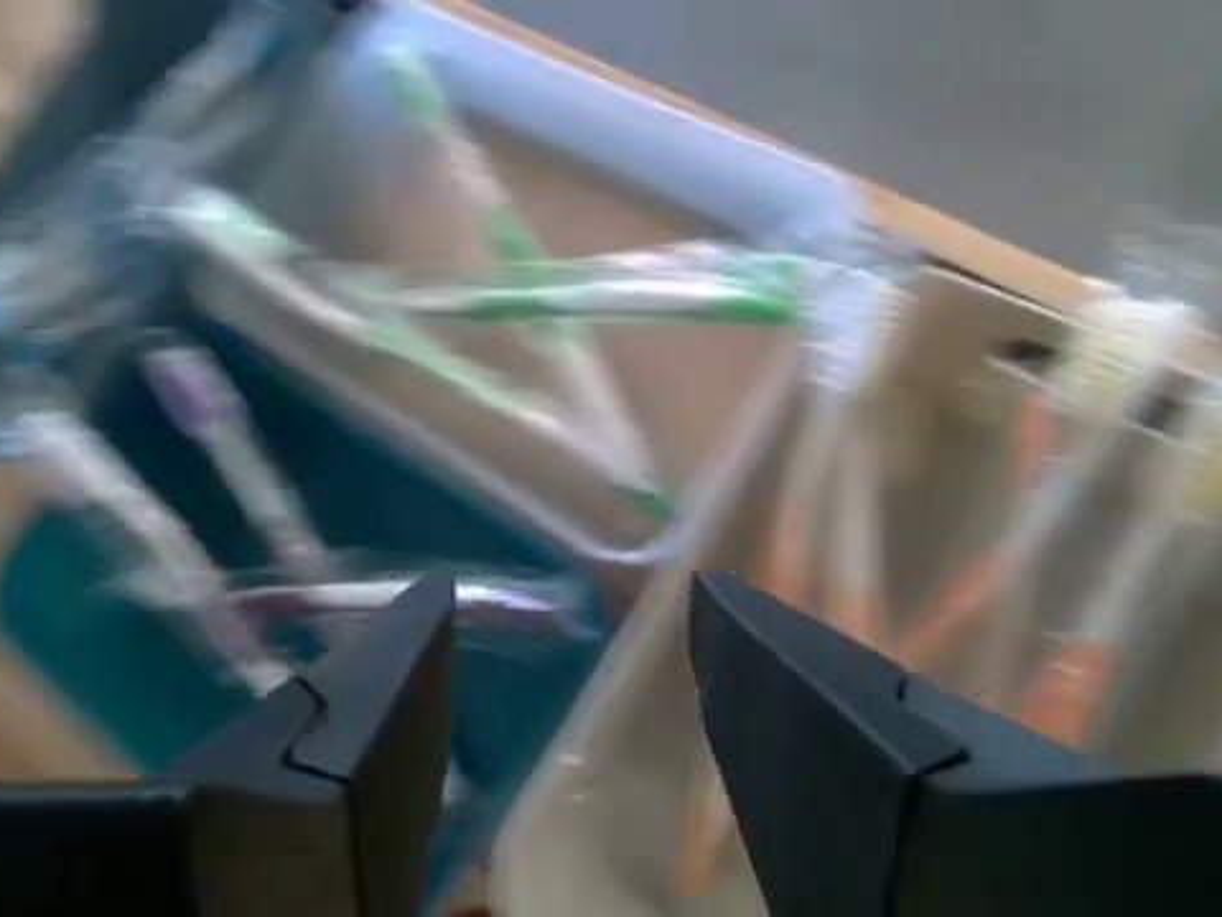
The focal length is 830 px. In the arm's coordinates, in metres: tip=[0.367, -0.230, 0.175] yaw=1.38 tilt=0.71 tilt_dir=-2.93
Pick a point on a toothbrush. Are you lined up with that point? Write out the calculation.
Toothbrush: pixel (1213, 472)
Where the gripper would land if it went straight down: (716, 660)
Gap right in the image ~ 0.113 m
Gap up in the image ~ 0.032 m
Image right, in the arm's axes = (cos(yaw), sin(yaw)) = (cos(1.38), sin(1.38)) = (0.190, 0.982)
Image up, in the arm's axes = (-sin(yaw), cos(yaw)) = (-0.982, 0.190)
Move = gap right * image right + gap up * image up = 0.113 * (0.190, 0.982) + 0.032 * (-0.982, 0.190) = (-0.010, 0.117) m
Target = tip + move = (0.367, -0.230) + (-0.010, 0.117) = (0.357, -0.113) m
Distance to move = sqrt((-0.010)**2 + 0.117**2) = 0.117 m
Lined up (within 0.02 m)? 0.117 >= 0.02, so no
